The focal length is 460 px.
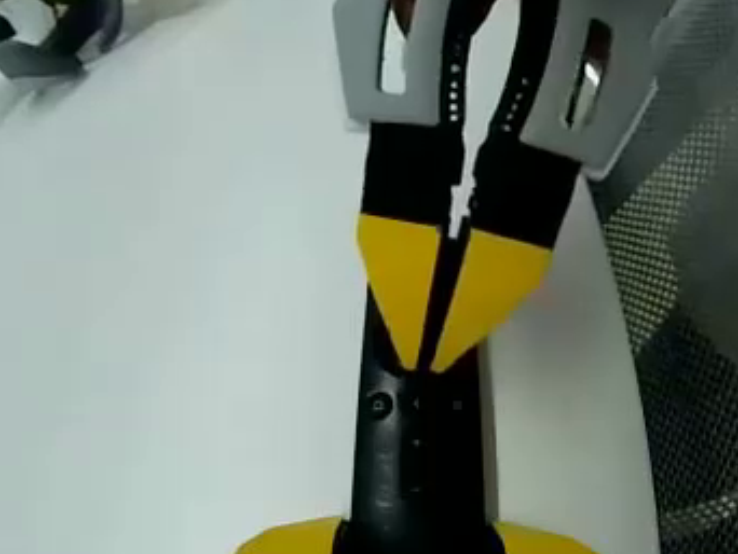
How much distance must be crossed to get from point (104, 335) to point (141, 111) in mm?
200

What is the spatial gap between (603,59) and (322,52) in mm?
268

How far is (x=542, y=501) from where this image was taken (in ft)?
0.404

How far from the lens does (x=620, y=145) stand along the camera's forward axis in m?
0.099

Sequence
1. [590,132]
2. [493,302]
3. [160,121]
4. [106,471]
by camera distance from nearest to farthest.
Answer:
1. [590,132]
2. [493,302]
3. [106,471]
4. [160,121]

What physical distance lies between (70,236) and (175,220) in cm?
7.7

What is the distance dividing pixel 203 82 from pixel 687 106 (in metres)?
0.318

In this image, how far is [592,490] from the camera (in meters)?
0.122

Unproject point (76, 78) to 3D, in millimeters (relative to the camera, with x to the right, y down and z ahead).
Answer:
(-322, -213, 385)

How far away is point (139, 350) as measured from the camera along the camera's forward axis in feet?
0.570

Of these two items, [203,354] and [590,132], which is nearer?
[590,132]

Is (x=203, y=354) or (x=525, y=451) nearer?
(x=525, y=451)

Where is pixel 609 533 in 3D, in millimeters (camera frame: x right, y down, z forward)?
(74, 81, 112)

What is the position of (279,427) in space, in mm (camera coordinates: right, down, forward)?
(-32, 51, 149)

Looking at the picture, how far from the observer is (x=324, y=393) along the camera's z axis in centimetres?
15.5

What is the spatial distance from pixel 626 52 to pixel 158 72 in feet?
1.235

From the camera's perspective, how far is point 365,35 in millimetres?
100

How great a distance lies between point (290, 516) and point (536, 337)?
10.7 cm

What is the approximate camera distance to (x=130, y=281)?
19.7 centimetres

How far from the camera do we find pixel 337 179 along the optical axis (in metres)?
0.220

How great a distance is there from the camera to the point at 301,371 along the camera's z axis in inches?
6.33

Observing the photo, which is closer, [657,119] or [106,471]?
[106,471]

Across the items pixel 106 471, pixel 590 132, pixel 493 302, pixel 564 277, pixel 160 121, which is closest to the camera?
pixel 590 132
